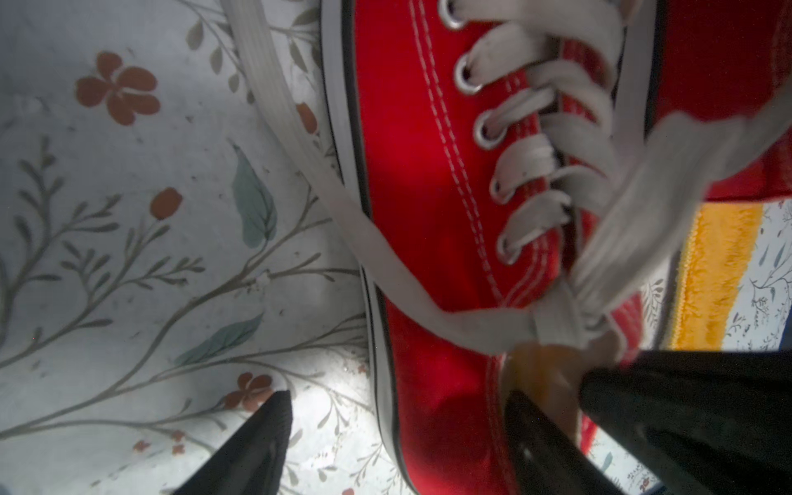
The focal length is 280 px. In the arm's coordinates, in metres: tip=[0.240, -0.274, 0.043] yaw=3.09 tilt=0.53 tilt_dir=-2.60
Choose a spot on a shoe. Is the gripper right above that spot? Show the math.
Shoe: at (510, 244)
Where the gripper would land: (373, 372)
Gap right in the picture ≈ 0.023 m
Gap up in the picture ≈ 0.054 m
Picture right, in the arm's axes = (cos(yaw), sin(yaw)) = (cos(3.09), sin(3.09)) = (-0.999, 0.052)
Picture up, in the arm's axes = (-sin(yaw), cos(yaw)) = (-0.052, -0.999)
Move = gap right * picture right + gap up * picture up = 0.023 * (-0.999, 0.052) + 0.054 * (-0.052, -0.999) = (-0.026, -0.053) m
Goal = tip + move = (0.240, -0.274) + (-0.026, -0.053) = (0.214, -0.327) m
Length of the move = sqrt((-0.026)^2 + (-0.053)^2) = 0.059 m
Lined up (within 0.02 m)? 0.059 >= 0.02, so no
